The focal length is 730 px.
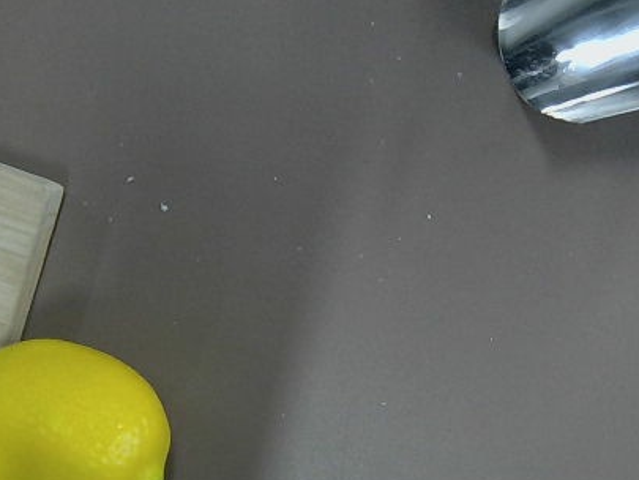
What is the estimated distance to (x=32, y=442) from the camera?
28.5cm

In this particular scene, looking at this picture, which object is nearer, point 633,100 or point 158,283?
point 633,100

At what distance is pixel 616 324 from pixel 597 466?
66 mm

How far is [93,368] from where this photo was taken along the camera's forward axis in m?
0.300

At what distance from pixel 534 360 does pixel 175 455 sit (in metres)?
0.169

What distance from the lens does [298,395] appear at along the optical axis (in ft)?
1.086

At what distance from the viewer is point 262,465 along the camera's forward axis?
33.3cm

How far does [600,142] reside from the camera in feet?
1.031

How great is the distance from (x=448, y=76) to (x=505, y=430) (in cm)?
16.0

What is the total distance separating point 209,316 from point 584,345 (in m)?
0.170

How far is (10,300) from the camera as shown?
1.083 ft

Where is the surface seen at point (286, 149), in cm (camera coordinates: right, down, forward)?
(-1.4, -4.0, 33.1)

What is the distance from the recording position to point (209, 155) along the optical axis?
0.335m

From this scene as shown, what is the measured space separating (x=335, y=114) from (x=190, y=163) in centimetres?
6.8

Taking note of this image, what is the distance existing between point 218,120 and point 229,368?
111 mm

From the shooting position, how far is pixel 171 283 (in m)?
0.337

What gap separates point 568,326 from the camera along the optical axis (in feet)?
1.039

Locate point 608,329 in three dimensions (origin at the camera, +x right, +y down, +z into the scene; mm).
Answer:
(129, 40, 315)

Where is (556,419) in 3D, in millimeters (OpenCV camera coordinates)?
(107, 81, 318)

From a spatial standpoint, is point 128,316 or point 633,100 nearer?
point 633,100
